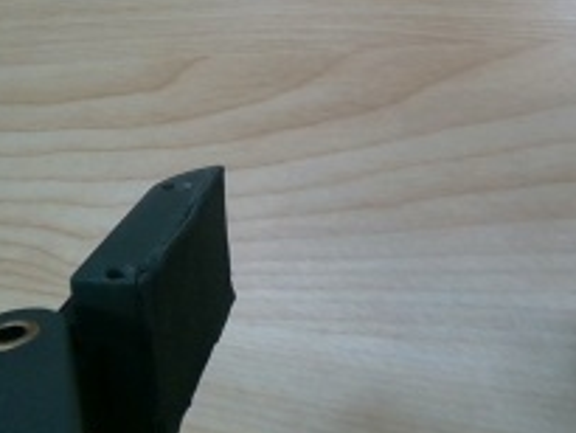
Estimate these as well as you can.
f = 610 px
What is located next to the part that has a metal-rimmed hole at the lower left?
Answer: A dark, angular gripper finger is next to it.
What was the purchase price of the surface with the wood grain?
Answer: The price of the surface cannot be determined from the photo.
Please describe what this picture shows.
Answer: The picture shows part of a dark gripper at the lower left, in front of a light wood-grain surface that is otherwise empty.
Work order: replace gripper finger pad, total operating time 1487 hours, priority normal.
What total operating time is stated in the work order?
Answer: The work order states a total operating time of 1487 hours.
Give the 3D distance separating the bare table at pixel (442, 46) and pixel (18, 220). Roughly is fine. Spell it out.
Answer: One hundred thirty-eight millimetres.
